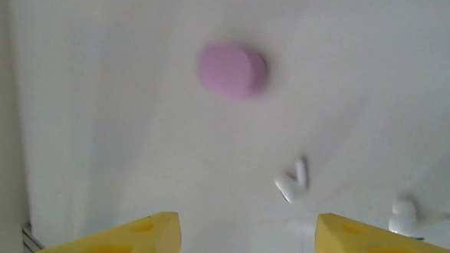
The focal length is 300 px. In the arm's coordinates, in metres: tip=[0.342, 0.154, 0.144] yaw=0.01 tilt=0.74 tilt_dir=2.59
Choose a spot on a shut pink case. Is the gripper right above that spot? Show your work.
Shut pink case: pixel (231, 70)
Going straight down, the gripper lands at: (367, 156)
Offset right in the image ≈ -0.095 m
Offset up in the image ≈ 0.057 m
Image right, in the arm's axes = (cos(yaw), sin(yaw)) = (cos(0.01), sin(0.01)) = (1.000, 0.010)
Image up, in the arm's axes = (-sin(yaw), cos(yaw)) = (-0.010, 1.000)
Move = offset right * image right + offset up * image up = -0.095 * (1.000, 0.010) + 0.057 * (-0.010, 1.000) = (-0.096, 0.056) m
Target = tip + move = (0.342, 0.154) + (-0.096, 0.056) = (0.246, 0.210) m
Distance to move = sqrt((-0.096)^2 + 0.056^2) = 0.111 m
Lined up (within 0.02 m)? 0.111 >= 0.02, so no
